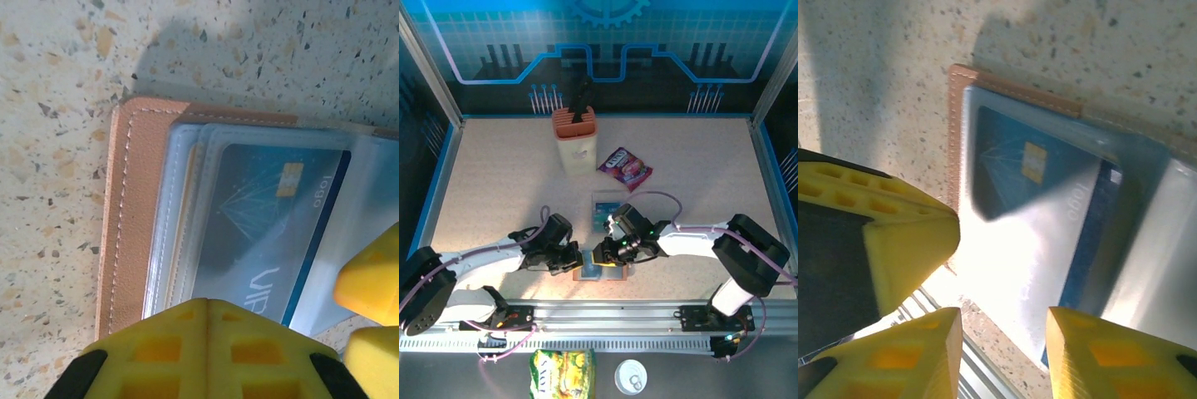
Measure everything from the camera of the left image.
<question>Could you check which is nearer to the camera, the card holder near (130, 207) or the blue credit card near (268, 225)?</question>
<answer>Pretty sure it's the card holder.</answer>
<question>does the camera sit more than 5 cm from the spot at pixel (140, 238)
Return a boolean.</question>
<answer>True</answer>
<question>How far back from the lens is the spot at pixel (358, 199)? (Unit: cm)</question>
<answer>12.6 cm.</answer>
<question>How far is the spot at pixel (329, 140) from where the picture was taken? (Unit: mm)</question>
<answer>103 mm from the camera.</answer>
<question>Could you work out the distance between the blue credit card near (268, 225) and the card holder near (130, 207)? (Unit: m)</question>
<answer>approx 0.045 m</answer>
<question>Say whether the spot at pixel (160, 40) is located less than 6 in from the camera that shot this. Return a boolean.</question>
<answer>True</answer>
